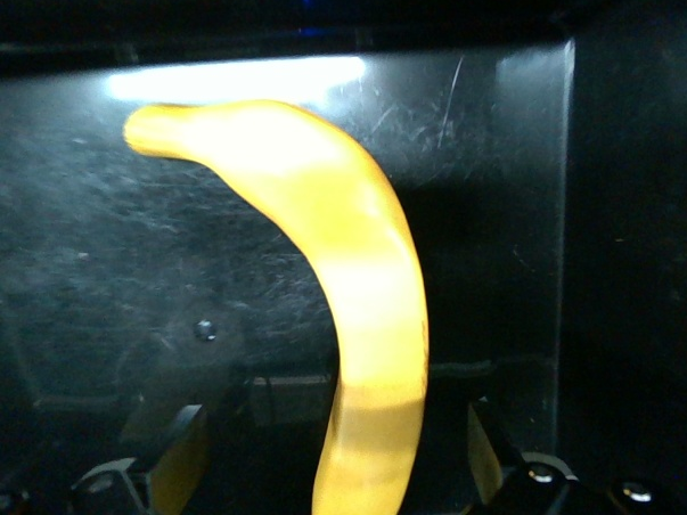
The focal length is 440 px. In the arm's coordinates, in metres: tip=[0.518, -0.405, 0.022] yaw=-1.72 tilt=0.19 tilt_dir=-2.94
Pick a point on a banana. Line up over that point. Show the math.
Banana: pixel (365, 276)
Going straight down, the gripper lands at: (340, 413)
Gap right in the picture ~ 0.010 m
Gap up in the picture ~ 0.057 m
Picture right, in the arm's axes = (cos(yaw), sin(yaw)) = (cos(-1.72), sin(-1.72)) = (-0.149, -0.989)
Picture up, in the arm's axes = (-sin(yaw), cos(yaw)) = (0.989, -0.149)
Move = gap right * picture right + gap up * picture up = 0.010 * (-0.149, -0.989) + 0.057 * (0.989, -0.149) = (0.055, -0.018) m
Target = tip + move = (0.518, -0.405) + (0.055, -0.018) = (0.573, -0.423) m
Distance to move = sqrt(0.055**2 + (-0.018)**2) = 0.058 m
Lined up already (within 0.02 m)? 0.058 >= 0.02, so no
